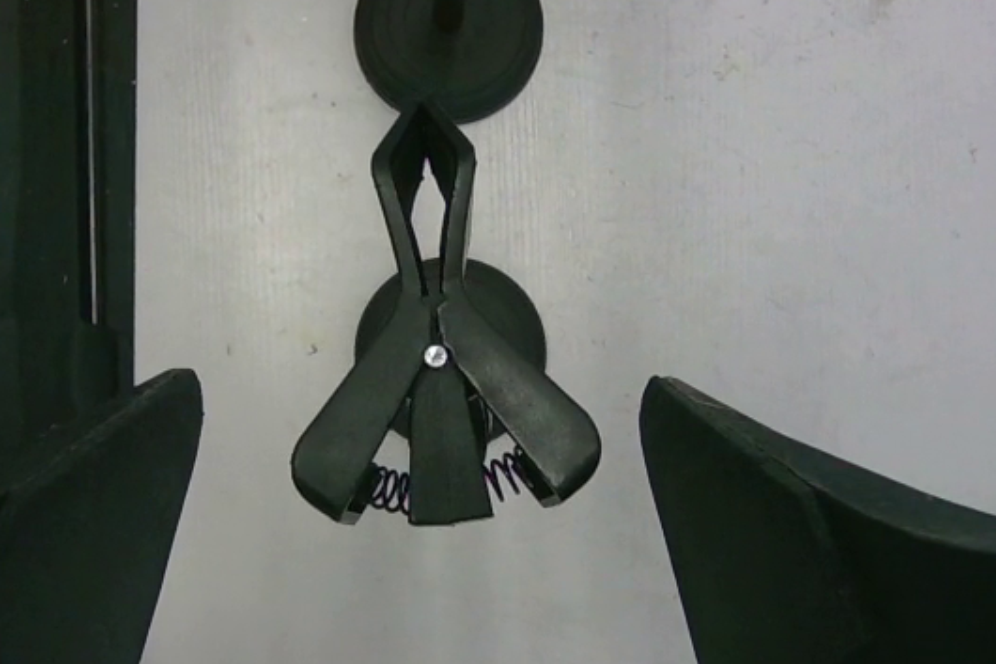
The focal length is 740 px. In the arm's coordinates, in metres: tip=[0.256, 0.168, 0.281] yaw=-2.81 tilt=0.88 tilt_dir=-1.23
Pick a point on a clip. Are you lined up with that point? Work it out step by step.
Clip: at (438, 397)
Spot straight below the gripper: (419, 393)
Gap right in the image ~ 0.004 m
Gap up in the image ~ 0.003 m
Image right, in the arm's axes = (cos(yaw), sin(yaw)) = (cos(-2.81), sin(-2.81)) = (-0.946, -0.326)
Image up, in the arm's axes = (-sin(yaw), cos(yaw)) = (0.326, -0.946)
Move = gap right * image right + gap up * image up = 0.004 * (-0.946, -0.326) + 0.003 * (0.326, -0.946) = (-0.003, -0.004) m
New position = tip + move = (0.256, 0.168) + (-0.003, -0.004) = (0.253, 0.164) m
Distance to move = sqrt((-0.003)**2 + (-0.004)**2) = 0.005 m
Lined up (within 0.02 m)? 0.005 < 0.02, so yes
